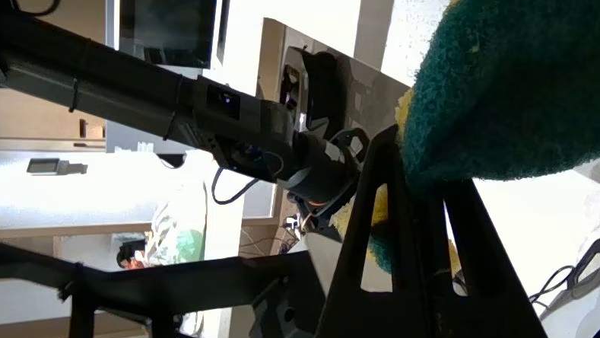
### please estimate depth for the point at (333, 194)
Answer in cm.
approximately 67.0 centimeters

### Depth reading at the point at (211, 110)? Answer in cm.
approximately 55.1 centimeters

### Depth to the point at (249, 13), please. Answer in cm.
approximately 130.1 centimeters

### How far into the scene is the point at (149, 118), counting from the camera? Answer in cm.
approximately 53.5 centimeters

